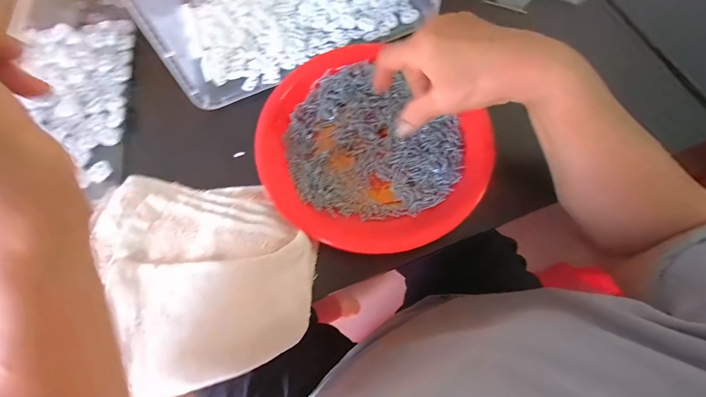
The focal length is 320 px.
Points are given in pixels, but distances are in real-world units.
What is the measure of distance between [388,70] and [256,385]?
0.439m

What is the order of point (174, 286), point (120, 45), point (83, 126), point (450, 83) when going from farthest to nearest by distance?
point (120, 45)
point (83, 126)
point (174, 286)
point (450, 83)

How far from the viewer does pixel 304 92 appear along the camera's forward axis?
355 millimetres

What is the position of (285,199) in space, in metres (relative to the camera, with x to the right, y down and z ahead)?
(-0.064, 0.001, 0.305)

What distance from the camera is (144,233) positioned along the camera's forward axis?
0.972ft

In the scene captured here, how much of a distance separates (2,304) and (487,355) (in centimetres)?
28.6

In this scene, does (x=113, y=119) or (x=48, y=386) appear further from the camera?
(x=113, y=119)

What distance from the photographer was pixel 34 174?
13.8cm

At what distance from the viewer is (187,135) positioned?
1.233 feet

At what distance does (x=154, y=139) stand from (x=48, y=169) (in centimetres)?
23.9

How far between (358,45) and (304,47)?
0.063 metres

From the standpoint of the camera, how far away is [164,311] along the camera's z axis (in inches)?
10.68

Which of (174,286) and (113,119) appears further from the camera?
(113,119)

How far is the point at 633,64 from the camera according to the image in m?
0.413

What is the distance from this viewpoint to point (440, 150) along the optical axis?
1.088 ft

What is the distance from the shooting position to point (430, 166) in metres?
0.326

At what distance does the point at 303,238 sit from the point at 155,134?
8.58 inches

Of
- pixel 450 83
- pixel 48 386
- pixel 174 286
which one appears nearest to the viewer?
pixel 48 386

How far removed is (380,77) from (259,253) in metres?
0.194

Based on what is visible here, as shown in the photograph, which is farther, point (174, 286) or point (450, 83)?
point (174, 286)

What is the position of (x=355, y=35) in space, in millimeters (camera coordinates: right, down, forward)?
(3, -190, 379)

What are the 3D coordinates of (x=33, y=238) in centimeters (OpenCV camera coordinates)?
(-14.1, 1.8, 14.3)

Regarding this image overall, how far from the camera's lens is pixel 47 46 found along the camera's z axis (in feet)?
1.235
